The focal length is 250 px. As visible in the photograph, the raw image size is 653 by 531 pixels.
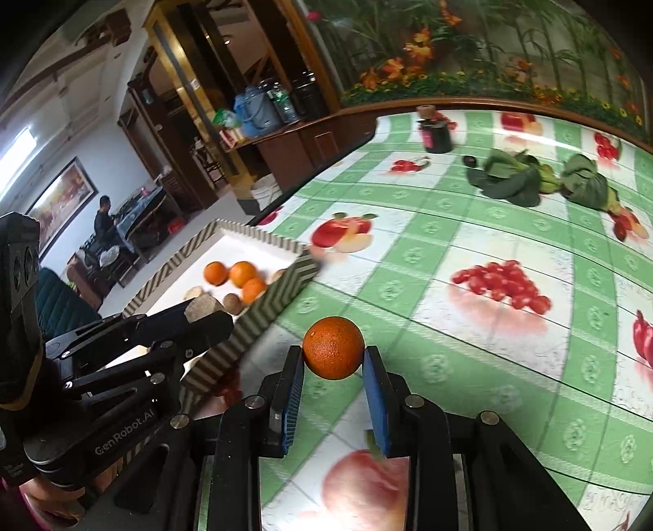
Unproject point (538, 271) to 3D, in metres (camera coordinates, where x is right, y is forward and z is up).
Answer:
(0.195, 0.173, 0.018)

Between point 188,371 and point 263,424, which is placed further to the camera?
point 188,371

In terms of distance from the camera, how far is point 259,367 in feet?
0.711

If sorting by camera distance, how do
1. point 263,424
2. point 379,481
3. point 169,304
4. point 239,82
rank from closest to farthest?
point 263,424
point 379,481
point 169,304
point 239,82

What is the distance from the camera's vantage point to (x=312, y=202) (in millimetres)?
398

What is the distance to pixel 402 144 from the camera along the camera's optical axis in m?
0.468

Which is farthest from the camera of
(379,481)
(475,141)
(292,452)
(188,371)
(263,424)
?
(475,141)

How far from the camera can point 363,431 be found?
0.494 ft

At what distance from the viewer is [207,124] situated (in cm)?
164.6

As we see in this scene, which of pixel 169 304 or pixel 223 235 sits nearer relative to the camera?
pixel 169 304

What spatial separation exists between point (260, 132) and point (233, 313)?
158.5cm

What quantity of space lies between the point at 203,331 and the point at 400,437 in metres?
0.115

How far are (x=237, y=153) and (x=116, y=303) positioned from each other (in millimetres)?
2721

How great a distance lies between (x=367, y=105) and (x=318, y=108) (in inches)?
11.39

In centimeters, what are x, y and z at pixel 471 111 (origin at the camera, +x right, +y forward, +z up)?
(29.3, 35.6, 36.6)

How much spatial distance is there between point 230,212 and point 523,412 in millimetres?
3146

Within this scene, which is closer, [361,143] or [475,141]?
[475,141]

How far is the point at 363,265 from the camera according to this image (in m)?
0.259

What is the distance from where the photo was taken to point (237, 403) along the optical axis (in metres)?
0.076

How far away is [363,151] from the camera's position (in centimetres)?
49.7

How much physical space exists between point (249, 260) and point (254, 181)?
1968 mm

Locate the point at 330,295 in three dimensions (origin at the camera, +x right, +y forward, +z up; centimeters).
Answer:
(0.2, 24.8, -0.4)

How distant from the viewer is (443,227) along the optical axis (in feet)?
0.831
